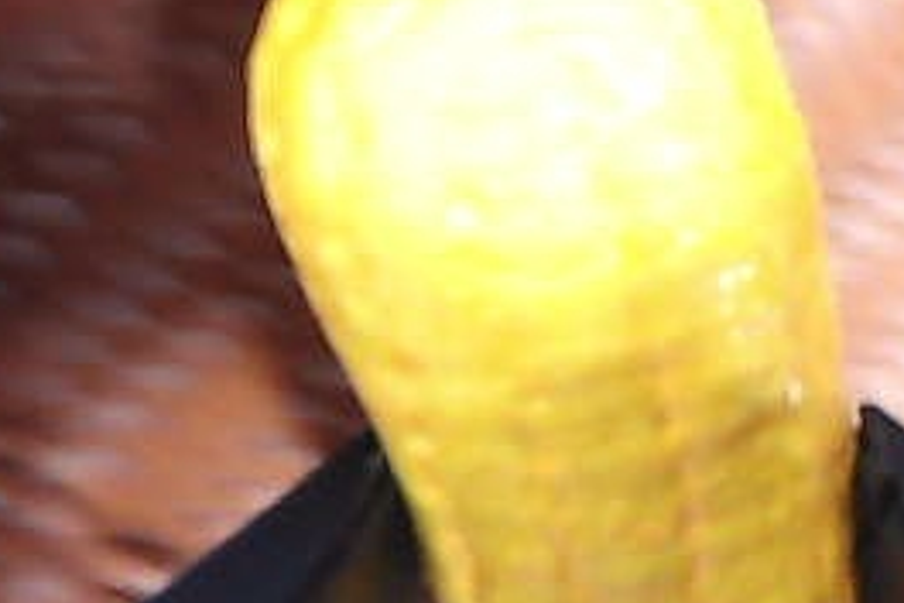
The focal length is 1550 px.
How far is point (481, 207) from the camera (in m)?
0.12
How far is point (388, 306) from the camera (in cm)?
12.7
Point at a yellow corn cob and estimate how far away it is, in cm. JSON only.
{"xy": [563, 316], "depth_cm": 12.5}
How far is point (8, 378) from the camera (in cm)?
16.4
